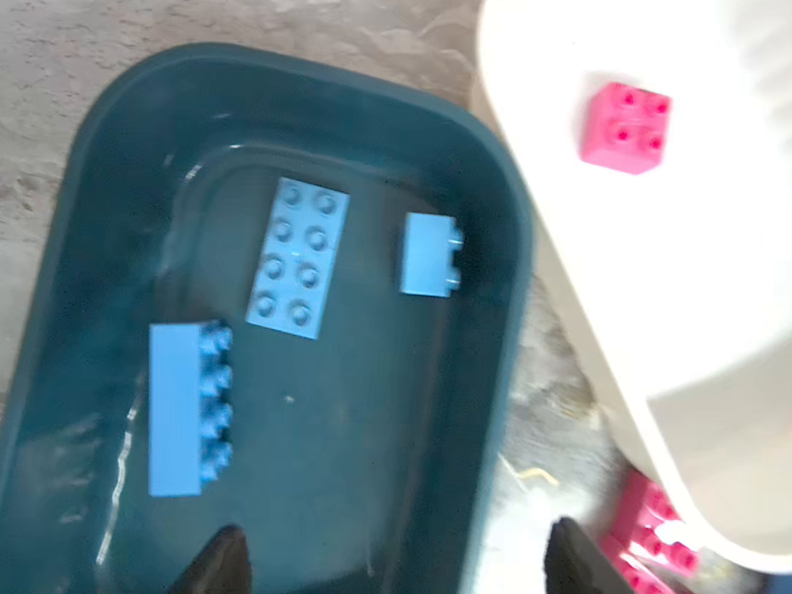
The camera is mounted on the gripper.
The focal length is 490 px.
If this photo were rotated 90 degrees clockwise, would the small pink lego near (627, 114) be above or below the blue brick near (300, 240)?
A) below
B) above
A

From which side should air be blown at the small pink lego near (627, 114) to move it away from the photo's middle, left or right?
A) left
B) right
A

